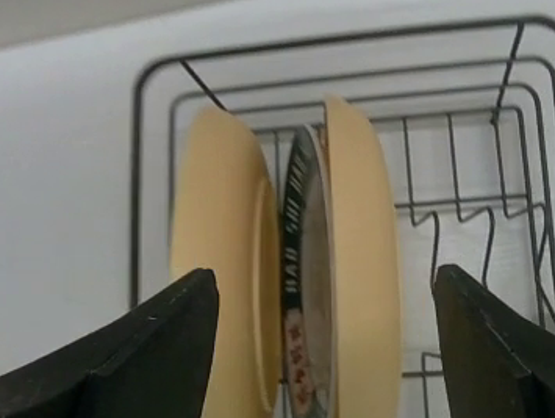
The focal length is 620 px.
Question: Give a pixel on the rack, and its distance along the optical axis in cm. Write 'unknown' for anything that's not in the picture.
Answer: <135, 194>, 46.6 centimetres

